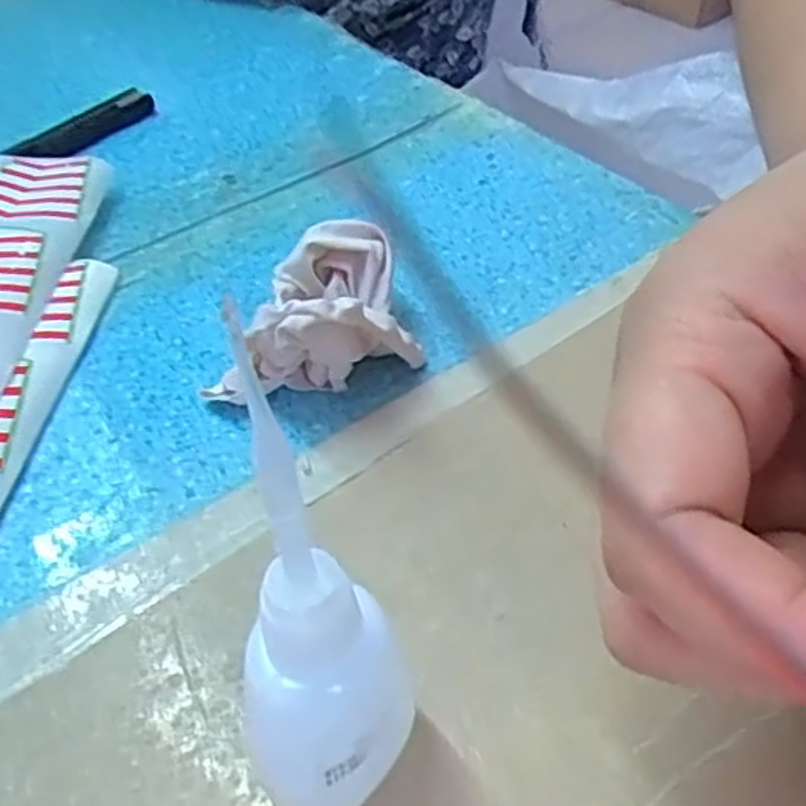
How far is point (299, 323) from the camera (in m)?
0.236
